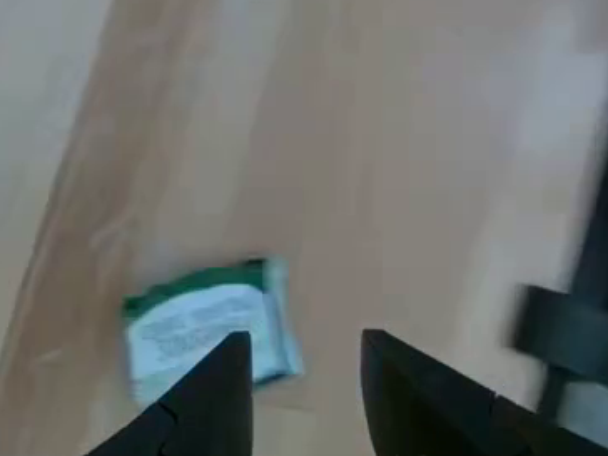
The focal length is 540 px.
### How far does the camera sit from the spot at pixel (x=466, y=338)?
211 millimetres.

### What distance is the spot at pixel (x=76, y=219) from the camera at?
Looks like 141 millimetres.

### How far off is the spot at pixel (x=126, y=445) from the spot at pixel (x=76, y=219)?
Straight line: 95 millimetres.

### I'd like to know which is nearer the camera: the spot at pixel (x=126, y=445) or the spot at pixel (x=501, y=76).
The spot at pixel (x=126, y=445), by the look of it.

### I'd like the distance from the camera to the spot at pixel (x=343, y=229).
Close to 183 millimetres.

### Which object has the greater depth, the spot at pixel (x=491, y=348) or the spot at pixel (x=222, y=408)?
The spot at pixel (x=491, y=348) is further away.

